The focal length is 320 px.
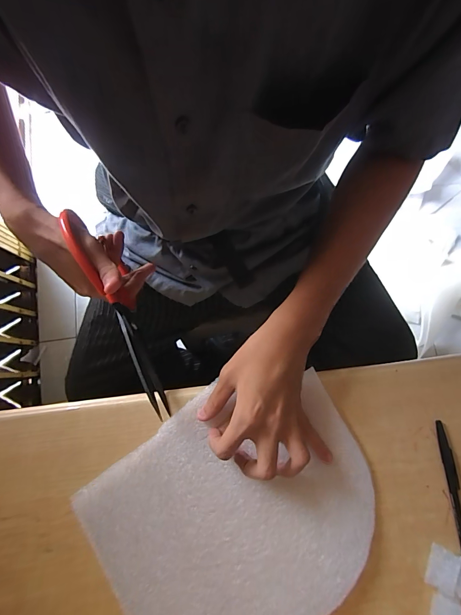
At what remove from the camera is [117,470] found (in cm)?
32.8

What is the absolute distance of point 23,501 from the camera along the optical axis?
33.0 centimetres

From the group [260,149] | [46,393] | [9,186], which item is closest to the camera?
[260,149]

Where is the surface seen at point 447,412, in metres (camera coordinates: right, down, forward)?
(0.229, 0.110, 0.322)

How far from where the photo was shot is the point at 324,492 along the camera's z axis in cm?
30.9

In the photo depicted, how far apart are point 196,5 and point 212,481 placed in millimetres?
364

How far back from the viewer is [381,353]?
1.957ft

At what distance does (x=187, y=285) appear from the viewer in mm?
502

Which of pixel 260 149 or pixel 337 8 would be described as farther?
pixel 260 149

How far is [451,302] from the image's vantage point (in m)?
0.98

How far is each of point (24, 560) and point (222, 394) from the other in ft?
0.80

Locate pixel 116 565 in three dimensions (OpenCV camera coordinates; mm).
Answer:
(-105, 241, 311)

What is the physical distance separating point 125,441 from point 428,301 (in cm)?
102.2

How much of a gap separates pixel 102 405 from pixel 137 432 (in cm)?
4.8

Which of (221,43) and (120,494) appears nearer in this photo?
(221,43)

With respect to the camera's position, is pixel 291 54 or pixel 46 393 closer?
pixel 291 54

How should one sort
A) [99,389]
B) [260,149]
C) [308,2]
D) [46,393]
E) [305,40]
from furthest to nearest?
1. [46,393]
2. [99,389]
3. [260,149]
4. [305,40]
5. [308,2]

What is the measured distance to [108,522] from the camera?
0.32 metres

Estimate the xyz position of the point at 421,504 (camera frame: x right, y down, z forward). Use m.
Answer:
(0.190, 0.195, 0.307)

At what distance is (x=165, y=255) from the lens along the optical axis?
0.48m

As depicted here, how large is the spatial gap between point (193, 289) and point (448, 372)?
35.0cm

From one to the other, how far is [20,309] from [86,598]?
99.3 cm

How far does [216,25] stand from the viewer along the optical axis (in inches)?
7.06
